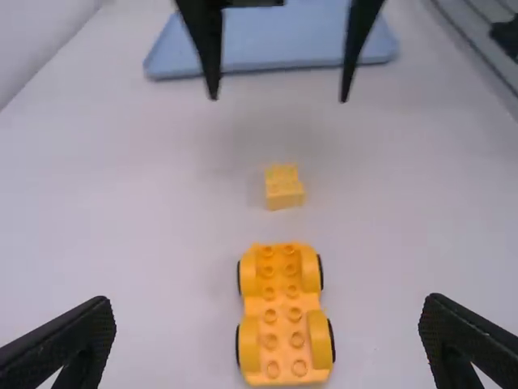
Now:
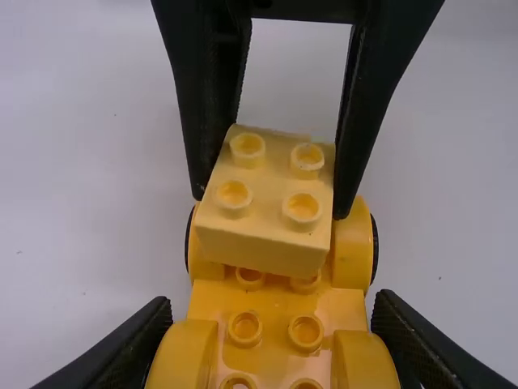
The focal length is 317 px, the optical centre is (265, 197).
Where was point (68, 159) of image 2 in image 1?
[162, 228]
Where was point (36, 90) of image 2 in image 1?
[129, 179]
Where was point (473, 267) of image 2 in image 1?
[383, 277]
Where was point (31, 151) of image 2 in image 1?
[140, 224]
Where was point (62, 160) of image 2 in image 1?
[159, 229]
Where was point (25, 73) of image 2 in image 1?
[119, 166]
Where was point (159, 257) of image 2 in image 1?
[222, 282]
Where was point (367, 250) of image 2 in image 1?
[318, 276]
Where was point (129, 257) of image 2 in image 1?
[207, 283]
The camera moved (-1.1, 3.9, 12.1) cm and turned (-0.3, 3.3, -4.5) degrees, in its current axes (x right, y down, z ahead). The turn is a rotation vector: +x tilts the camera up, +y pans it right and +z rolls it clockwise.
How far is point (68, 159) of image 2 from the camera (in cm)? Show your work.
Same point in image 1: (162, 228)
Lens distortion: small
Corrected for the turn = (162, 228) rotated by (0.3, -3.3, 4.5) degrees = (139, 218)
Disparity in x = 139 - 68 = 71 px
Pixels from centre = 139 - 265 = -126 px
Depth = (focal length · move right - pixels from centre · move ahead) / disparity = (317 · (-1.1) - (-126) · 12.1) / 71 = (-348.7 - (-1524.6)) / 71 = 1175.9 / 71 = 16.6 cm
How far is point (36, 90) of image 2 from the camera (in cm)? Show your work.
Same point in image 1: (129, 179)
Lens distortion: small
Corrected for the turn = (129, 179) rotated by (0.3, -3.3, 4.5) degrees = (109, 165)
Disparity in y = 165 - 90 = 75 px
Pixels from centre = 165 - 197 = -32 px
Depth = (focal length · move down - pixels from centre · move ahead) / disparity = (317 · 3.9 - (-32) · 12.1) / 75 = (1236.3 - (-387.2)) / 75 = 1623.5 / 75 = 21.6 cm
